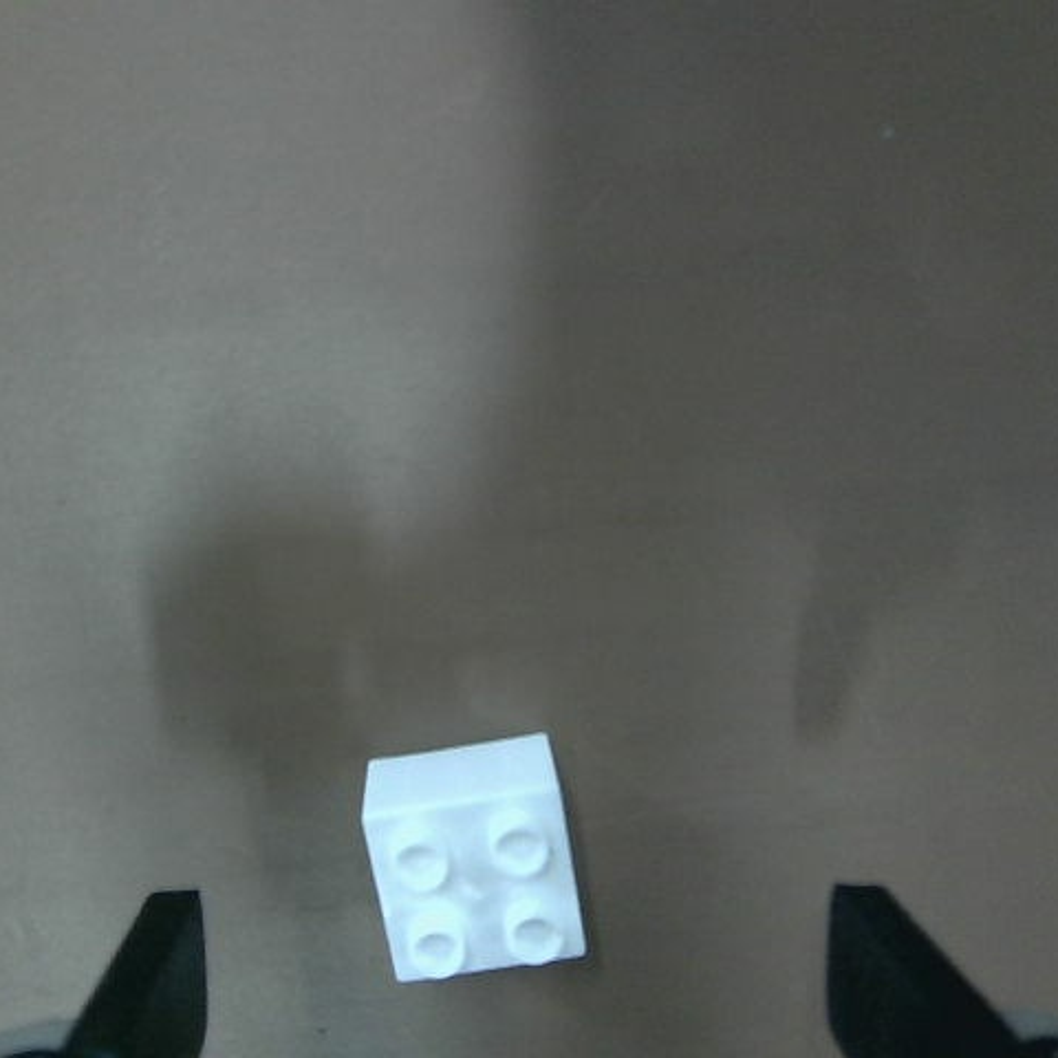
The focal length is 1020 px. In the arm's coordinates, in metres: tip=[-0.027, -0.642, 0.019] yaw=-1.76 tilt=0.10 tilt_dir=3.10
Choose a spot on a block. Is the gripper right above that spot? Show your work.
Block: pixel (463, 825)
Going straight down, the gripper lands at: (519, 885)
Error right in the picture: about -0.009 m
Error up in the picture: about 0.009 m
Picture right, in the arm's axes = (cos(yaw), sin(yaw)) = (cos(-1.76), sin(-1.76)) = (-0.188, -0.982)
Picture up, in the arm's axes = (-sin(yaw), cos(yaw)) = (0.982, -0.188)
Move = error right * picture right + error up * picture up = -0.009 * (-0.188, -0.982) + 0.009 * (0.982, -0.188) = (0.011, 0.007) m
Goal = tip + move = (-0.027, -0.642) + (0.011, 0.007) = (-0.016, -0.635) m
Distance to move = sqrt(0.011^2 + 0.007^2) = 0.013 m
Lined up (within 0.02 m)? 0.013 < 0.02, so yes
